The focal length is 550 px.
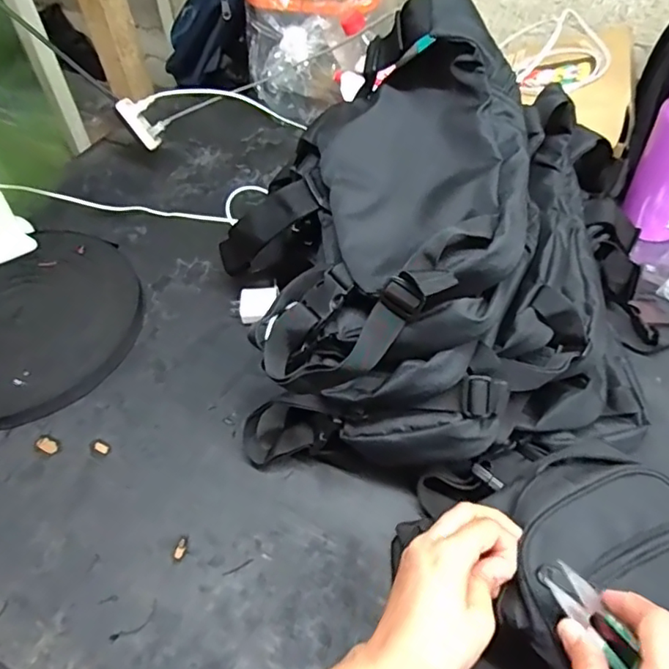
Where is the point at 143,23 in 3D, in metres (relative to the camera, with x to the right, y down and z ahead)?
(-0.551, -0.901, 1.538)

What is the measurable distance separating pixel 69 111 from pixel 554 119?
1155 millimetres

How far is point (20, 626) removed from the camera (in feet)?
1.50

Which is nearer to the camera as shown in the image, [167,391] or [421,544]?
[421,544]

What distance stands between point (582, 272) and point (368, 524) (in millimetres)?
313

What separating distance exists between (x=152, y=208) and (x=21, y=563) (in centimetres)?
51.1

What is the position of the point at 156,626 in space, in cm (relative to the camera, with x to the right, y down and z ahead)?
(-14.6, 23.8, 45.4)

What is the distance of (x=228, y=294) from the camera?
0.70 meters

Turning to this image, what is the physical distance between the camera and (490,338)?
0.47m

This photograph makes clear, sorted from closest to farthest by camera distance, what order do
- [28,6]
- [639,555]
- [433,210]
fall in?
[639,555]
[433,210]
[28,6]

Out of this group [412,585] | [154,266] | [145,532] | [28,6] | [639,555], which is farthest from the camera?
[28,6]

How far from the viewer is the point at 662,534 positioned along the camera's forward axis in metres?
0.40

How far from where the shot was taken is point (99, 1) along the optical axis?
40.04 inches

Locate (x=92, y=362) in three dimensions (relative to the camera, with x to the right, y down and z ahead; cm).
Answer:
(-27.4, 3.1, 61.7)

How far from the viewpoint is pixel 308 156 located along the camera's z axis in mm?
568

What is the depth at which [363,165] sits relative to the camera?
50.8 centimetres

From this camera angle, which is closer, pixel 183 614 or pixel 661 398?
pixel 183 614

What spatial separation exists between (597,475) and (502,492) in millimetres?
72

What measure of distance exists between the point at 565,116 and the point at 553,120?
11 mm

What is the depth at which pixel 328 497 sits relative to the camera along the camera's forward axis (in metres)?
0.52

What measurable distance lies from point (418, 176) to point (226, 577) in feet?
1.28

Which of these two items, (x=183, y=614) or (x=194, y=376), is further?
(x=194, y=376)

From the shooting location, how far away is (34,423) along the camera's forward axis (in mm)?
580
